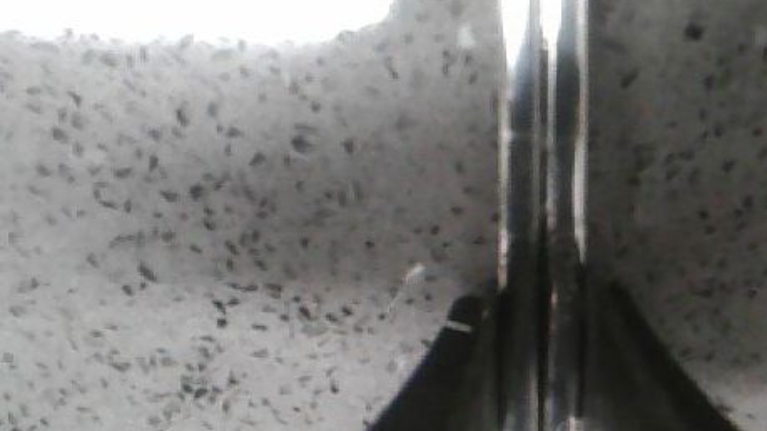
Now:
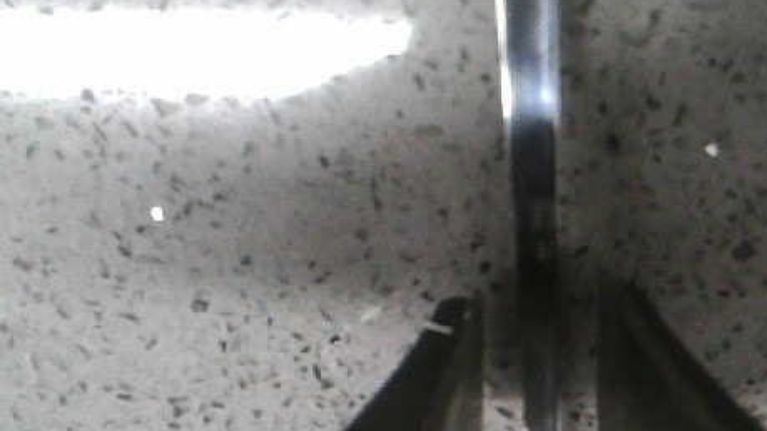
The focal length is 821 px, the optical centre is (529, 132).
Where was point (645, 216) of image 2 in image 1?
moved
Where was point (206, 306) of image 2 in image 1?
[707, 28]
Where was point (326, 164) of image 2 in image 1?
out of view
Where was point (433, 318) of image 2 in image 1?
on the gripper
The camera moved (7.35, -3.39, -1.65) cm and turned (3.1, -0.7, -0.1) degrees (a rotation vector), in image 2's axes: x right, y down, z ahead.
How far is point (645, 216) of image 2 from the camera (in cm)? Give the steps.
In image 1: it moved, so can't triangulate
Estimated depth ≈ 12.2 cm
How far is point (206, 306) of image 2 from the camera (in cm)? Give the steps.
In image 1: (707, 28)
Lens distortion: small
Without the rotation = (707, 28) rotated by (-3.1, 0.7, 0.1) degrees = (717, 73)
Parallax in x = 717 − 206 = 511 px
Pixels from centre = 717 − 529 = 188 px
Depth = (focal length × move right − pixels from centre × move ahead) / parallax = (821 × 7.35 − 188 × (-1.65)) / 511 = (6034.35 − (-310.2)) / 511 = 6344.55 / 511 = 12.4 cm
